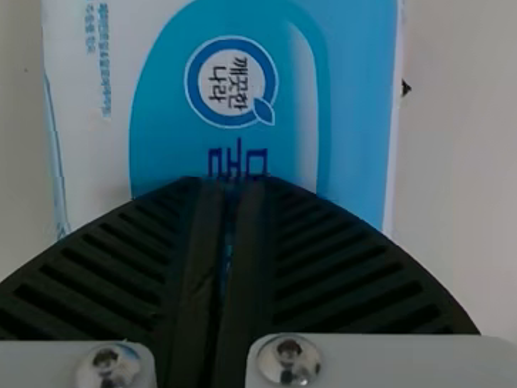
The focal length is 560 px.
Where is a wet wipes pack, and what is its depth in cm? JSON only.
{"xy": [221, 7], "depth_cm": 11.3}
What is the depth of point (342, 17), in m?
0.114
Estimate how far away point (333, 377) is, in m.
0.064
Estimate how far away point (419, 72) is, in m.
0.168
